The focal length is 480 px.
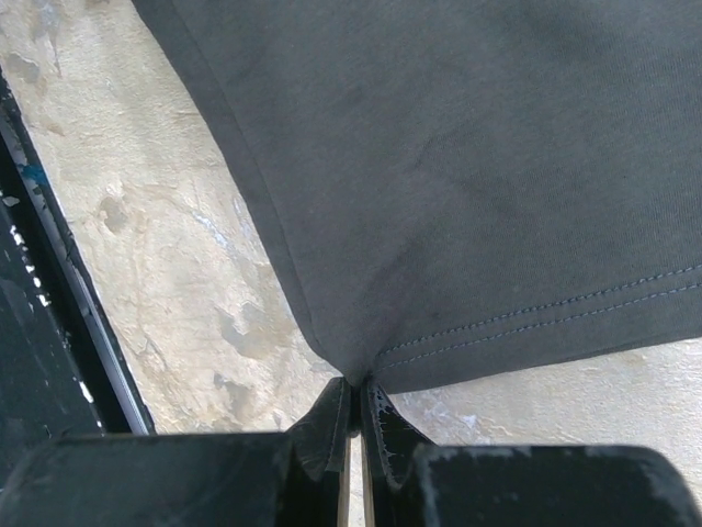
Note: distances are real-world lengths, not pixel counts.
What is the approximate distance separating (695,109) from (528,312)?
0.07 m

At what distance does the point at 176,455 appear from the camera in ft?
0.11

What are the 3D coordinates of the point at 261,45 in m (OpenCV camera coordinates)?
(-0.026, -0.063, 0.138)

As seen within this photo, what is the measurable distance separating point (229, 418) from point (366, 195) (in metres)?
0.11

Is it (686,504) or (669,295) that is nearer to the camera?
(686,504)

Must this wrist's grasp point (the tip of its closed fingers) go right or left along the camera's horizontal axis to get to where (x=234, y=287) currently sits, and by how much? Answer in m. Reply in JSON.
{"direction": "left", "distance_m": 0.043}

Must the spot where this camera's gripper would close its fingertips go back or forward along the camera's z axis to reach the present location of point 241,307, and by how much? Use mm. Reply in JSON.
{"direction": "forward", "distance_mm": 26}

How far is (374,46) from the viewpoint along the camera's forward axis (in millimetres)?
129

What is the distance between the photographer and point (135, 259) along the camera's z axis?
0.590 feet

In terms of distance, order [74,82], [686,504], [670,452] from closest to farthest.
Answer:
[686,504] → [670,452] → [74,82]

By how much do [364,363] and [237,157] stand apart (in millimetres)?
79

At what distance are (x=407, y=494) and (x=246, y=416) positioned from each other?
0.16 meters

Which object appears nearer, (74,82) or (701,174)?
(701,174)

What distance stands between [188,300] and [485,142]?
118 millimetres

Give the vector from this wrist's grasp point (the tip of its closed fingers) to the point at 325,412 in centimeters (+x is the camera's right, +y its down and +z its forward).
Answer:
(-0.7, -0.5, -4.0)

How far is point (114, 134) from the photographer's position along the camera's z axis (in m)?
0.17

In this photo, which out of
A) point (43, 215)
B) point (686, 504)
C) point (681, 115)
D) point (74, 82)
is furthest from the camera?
point (43, 215)

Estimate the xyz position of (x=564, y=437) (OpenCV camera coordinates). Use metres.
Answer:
(0.069, 0.056, 0.150)

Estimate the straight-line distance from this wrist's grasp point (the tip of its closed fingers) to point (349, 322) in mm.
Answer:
22

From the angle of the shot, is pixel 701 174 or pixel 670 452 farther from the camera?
pixel 670 452

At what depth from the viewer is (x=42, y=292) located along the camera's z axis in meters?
0.20

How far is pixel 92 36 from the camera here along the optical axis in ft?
0.51

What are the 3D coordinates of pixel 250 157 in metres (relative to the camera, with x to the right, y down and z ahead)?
(-0.032, -0.033, 0.151)

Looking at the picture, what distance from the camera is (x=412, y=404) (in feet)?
0.54

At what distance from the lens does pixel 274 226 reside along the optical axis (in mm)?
156

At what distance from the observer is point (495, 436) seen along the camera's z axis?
0.515 ft

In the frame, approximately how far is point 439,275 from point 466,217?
0.064 ft
